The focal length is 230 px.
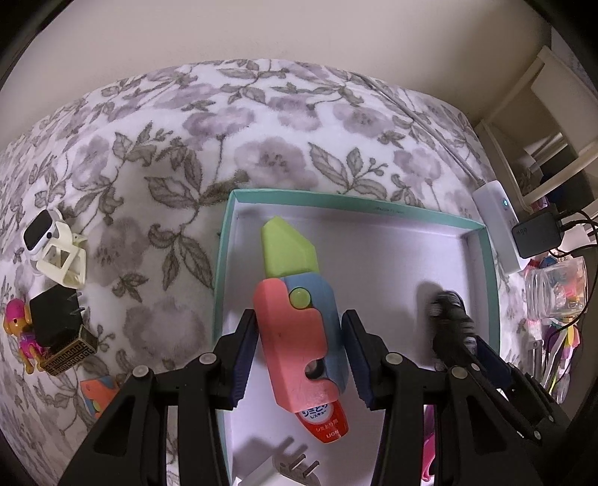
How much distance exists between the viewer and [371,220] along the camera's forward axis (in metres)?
0.171

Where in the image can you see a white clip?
(60,251)

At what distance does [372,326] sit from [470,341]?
7.9 centimetres

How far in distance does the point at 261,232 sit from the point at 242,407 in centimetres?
11.5

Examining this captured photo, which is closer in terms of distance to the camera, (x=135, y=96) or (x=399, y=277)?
(x=399, y=277)

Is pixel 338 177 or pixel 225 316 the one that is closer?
pixel 225 316

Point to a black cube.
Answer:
(54, 322)

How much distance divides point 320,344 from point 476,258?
0.617 feet

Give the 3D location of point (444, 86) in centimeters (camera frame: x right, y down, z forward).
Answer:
(26.5, -30.6, 26.3)

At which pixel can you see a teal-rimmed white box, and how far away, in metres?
(348, 200), 0.152 metres

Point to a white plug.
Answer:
(288, 467)

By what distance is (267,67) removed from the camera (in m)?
0.228

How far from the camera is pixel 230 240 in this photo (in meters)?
0.142

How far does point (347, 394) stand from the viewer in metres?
0.138

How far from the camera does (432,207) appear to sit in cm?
20.0

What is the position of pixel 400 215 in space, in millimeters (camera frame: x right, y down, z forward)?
(81, -32, 166)

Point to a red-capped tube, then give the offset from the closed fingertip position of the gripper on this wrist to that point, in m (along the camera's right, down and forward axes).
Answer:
(325,421), offset (0.017, 0.065, -0.017)

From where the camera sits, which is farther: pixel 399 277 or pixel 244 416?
pixel 399 277

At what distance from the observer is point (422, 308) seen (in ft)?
0.539

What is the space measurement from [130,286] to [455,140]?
1.395ft

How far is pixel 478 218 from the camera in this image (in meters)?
0.209

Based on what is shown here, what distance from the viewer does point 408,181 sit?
7.98 inches
